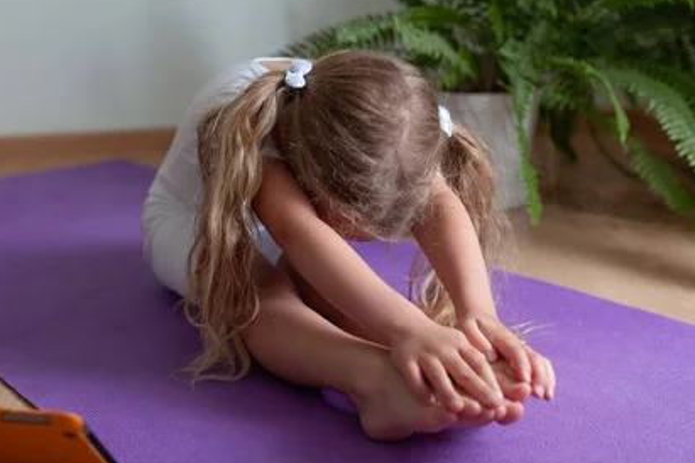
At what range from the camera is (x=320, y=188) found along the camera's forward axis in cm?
98

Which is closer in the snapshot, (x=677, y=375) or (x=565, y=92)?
(x=677, y=375)

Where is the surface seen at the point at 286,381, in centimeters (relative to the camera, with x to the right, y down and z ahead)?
(-7, 17, 102)

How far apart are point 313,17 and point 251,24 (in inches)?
6.1

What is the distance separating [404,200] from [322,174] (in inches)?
3.7

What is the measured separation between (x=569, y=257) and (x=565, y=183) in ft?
1.56

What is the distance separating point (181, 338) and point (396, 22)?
653 millimetres

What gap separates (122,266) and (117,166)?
2.24 ft

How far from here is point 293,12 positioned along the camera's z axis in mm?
2209

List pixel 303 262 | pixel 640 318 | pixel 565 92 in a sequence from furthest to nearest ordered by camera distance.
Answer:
pixel 565 92
pixel 640 318
pixel 303 262

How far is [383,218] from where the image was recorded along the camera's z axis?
3.26 feet

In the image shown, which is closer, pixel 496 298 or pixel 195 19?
pixel 496 298

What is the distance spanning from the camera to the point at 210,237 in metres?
0.99

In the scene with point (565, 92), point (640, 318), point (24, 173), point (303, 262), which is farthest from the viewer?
point (24, 173)

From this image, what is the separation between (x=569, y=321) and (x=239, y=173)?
50 cm

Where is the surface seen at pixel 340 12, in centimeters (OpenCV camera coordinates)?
(-2, -54, 222)

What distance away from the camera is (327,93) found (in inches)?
39.1

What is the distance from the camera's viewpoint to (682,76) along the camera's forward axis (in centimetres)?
158

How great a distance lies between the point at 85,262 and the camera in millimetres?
1423

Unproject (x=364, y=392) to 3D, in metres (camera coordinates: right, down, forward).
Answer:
(0.02, 0.16, 0.90)

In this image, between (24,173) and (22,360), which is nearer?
(22,360)

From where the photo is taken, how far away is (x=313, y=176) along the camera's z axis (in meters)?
0.98

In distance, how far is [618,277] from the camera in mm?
1406
